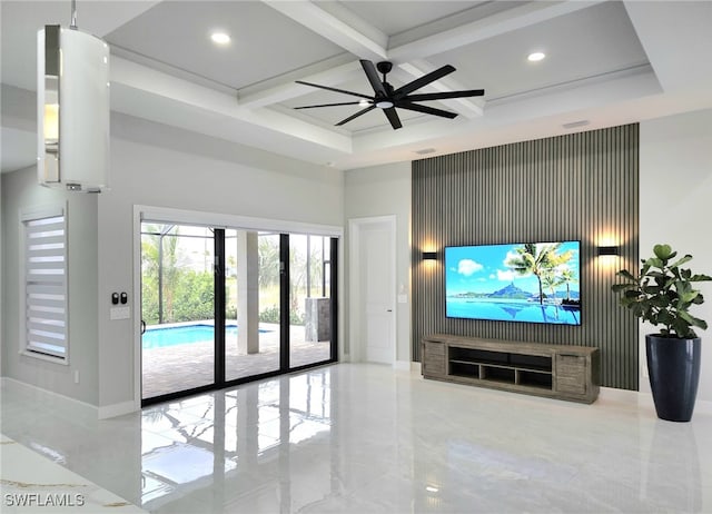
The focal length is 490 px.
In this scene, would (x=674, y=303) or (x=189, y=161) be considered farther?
(x=189, y=161)

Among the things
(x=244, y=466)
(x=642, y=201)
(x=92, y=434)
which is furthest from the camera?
(x=642, y=201)

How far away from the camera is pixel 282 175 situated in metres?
6.69

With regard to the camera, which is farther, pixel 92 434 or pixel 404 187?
pixel 404 187

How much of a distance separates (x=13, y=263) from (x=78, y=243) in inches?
78.2

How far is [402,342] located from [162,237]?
357 centimetres

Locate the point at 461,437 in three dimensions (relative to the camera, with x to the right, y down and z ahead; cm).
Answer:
(90, 156, 422)

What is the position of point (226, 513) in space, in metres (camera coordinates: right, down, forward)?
(-0.78, 1.54, 2.95)

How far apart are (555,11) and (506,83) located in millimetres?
1625

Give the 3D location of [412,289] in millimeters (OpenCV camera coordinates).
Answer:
(806, 471, 7039)

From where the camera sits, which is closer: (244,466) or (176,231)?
(244,466)

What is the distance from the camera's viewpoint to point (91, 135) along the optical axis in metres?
1.00

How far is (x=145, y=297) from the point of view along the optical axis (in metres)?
5.22

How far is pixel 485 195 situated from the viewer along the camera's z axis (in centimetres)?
639

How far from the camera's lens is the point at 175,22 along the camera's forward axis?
3627mm

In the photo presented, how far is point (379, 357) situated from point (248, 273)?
8.22 ft

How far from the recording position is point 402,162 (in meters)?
7.13

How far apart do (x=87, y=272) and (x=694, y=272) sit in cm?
614

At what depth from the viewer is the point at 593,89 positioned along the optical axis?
4.77 metres

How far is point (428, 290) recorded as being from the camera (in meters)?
6.88

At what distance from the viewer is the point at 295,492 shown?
3219 millimetres

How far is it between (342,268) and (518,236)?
278 cm

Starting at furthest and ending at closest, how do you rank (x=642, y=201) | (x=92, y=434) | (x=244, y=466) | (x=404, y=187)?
(x=404, y=187) → (x=642, y=201) → (x=92, y=434) → (x=244, y=466)
